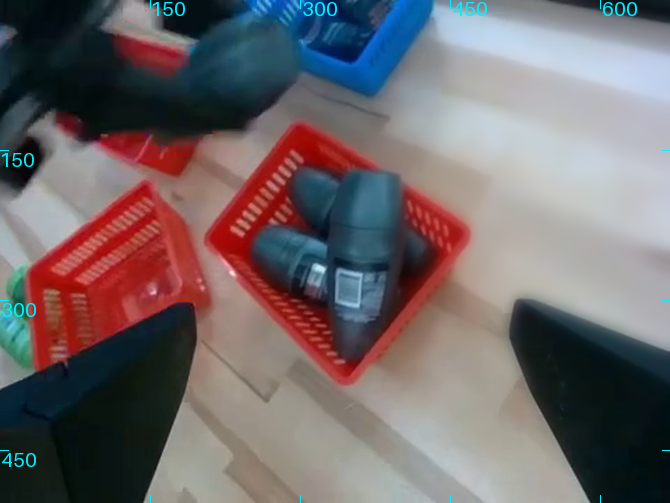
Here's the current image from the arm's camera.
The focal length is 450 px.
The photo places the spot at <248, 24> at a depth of 19 cm.
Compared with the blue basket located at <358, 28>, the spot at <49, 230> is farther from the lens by 12 cm.
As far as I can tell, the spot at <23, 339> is 41 cm from the camera.
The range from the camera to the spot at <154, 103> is 19 cm.
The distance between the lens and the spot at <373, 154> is 35 cm.
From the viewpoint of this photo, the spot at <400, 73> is 37 cm away.
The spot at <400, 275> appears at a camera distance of 30 cm.
